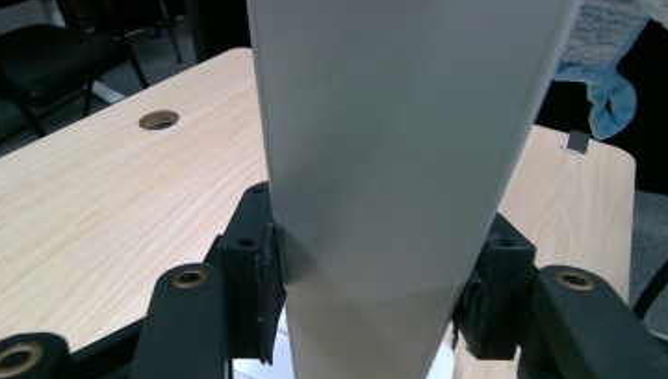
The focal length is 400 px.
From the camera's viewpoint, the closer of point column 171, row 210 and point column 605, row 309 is point column 605, row 309.
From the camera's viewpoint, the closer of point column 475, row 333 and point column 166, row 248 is point column 475, row 333.
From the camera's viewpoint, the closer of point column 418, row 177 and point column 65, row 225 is point column 418, row 177.
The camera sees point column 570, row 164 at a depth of 449mm.
